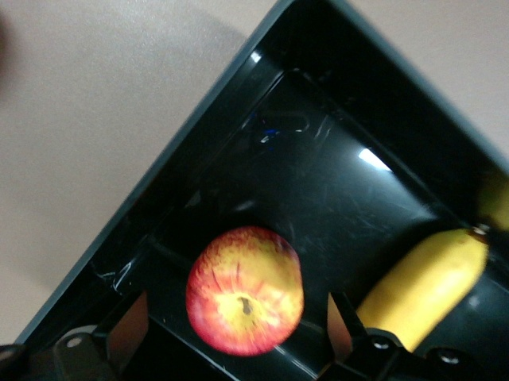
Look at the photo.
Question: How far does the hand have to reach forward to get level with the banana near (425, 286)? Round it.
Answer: about 4 cm

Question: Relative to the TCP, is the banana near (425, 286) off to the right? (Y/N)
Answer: Y

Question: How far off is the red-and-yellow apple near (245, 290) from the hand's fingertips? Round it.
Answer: about 1 cm

